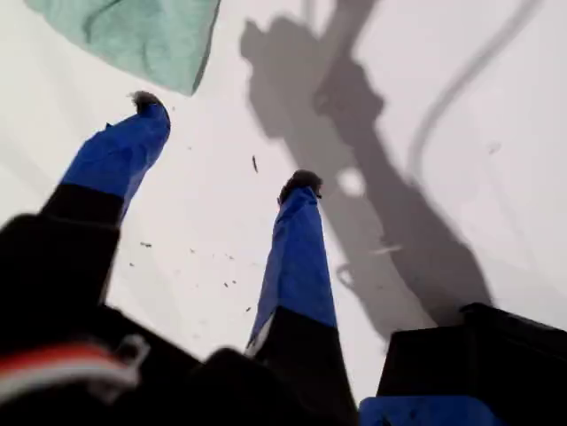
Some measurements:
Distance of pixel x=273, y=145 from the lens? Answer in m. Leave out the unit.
0.257
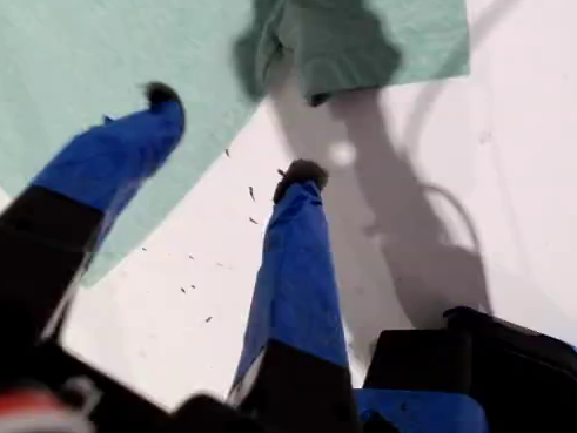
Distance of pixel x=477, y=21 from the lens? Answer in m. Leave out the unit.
0.242
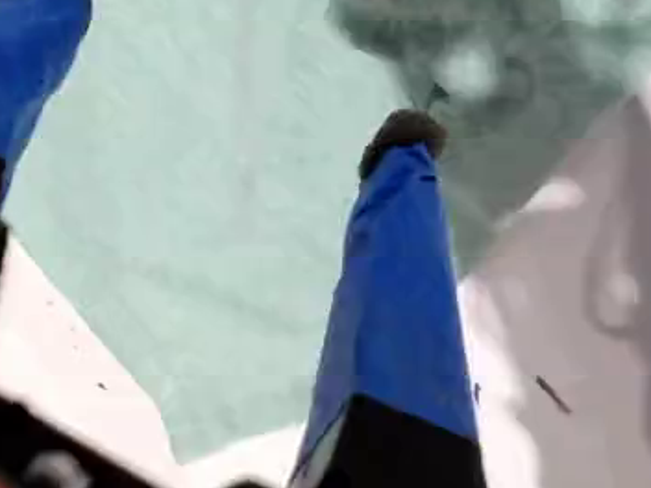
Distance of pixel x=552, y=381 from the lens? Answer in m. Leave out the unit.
0.289
